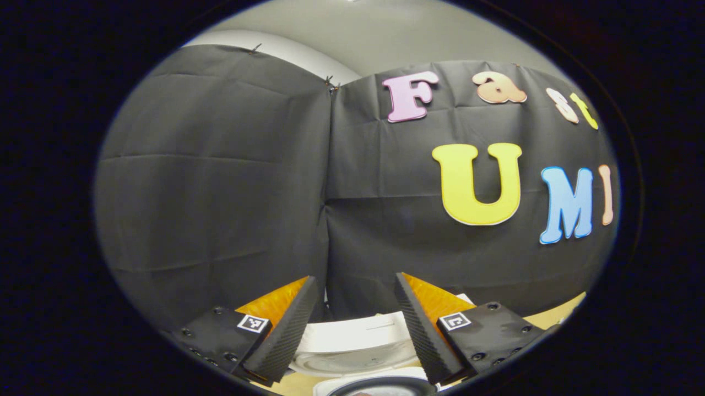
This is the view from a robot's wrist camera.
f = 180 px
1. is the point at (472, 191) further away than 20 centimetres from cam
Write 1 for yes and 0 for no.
1
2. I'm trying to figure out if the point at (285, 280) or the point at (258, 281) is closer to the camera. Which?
point at (258, 281)
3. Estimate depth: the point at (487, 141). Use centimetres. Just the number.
46.3
